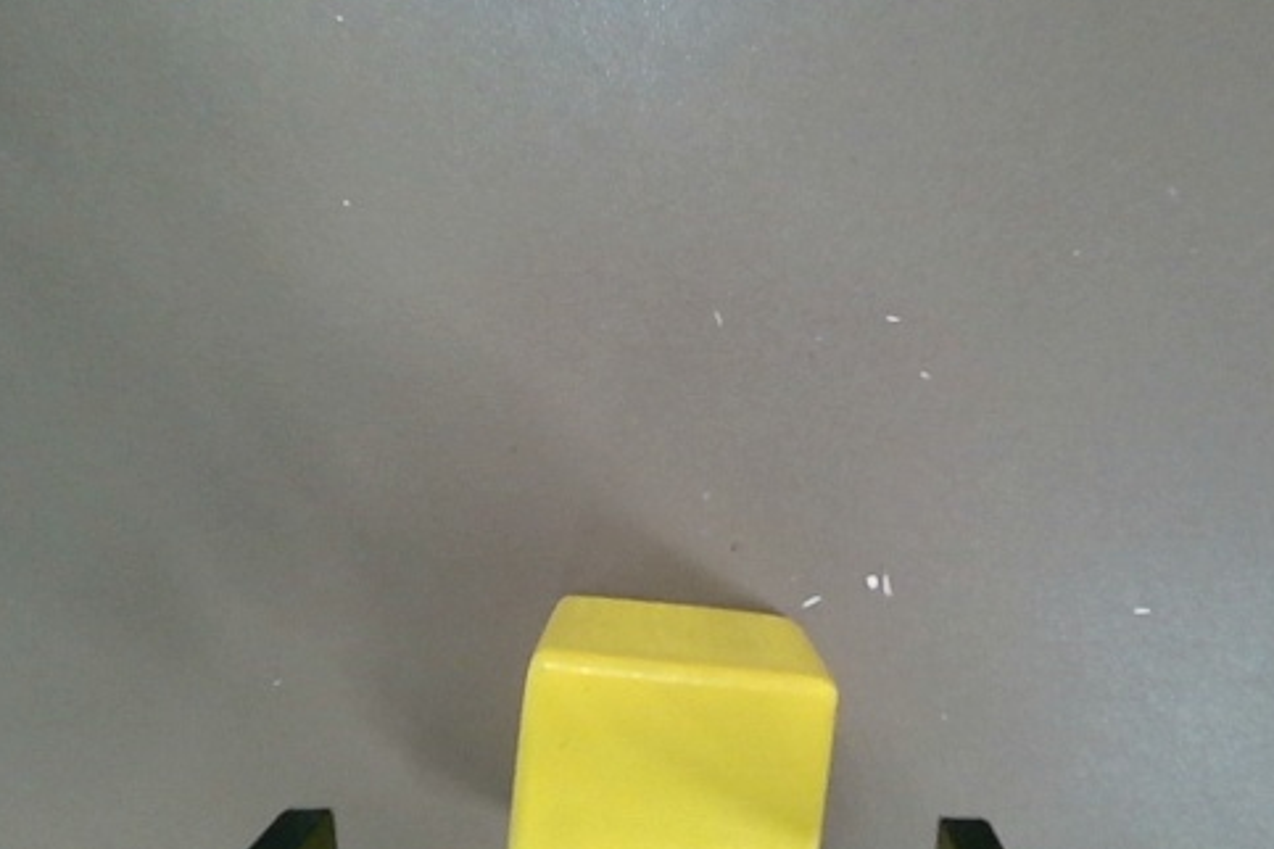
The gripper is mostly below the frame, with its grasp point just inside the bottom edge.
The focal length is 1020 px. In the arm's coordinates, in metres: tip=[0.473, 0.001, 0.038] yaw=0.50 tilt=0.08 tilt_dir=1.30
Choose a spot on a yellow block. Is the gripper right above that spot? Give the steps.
Yellow block: at (681, 723)
Going straight down, the gripper lands at: (646, 842)
Error right in the picture ≈ 0.006 m
Error up in the picture ≈ 0.022 m
Picture right, in the arm's axes = (cos(yaw), sin(yaw)) = (cos(0.50), sin(0.50)) = (0.878, 0.479)
Picture up, in the arm's axes = (-sin(yaw), cos(yaw)) = (-0.479, 0.878)
Move = error right × picture right + error up × picture up = 0.006 × (0.878, 0.479) + 0.022 × (-0.479, 0.878) = (-0.005, 0.022) m
New position = tip + move = (0.473, 0.001) + (-0.005, 0.022) = (0.468, 0.023) m
Distance to move = √((-0.005)² + 0.022²) = 0.023 m
Lined up (within 0.02 m)? 0.023 ≥ 0.02, so no
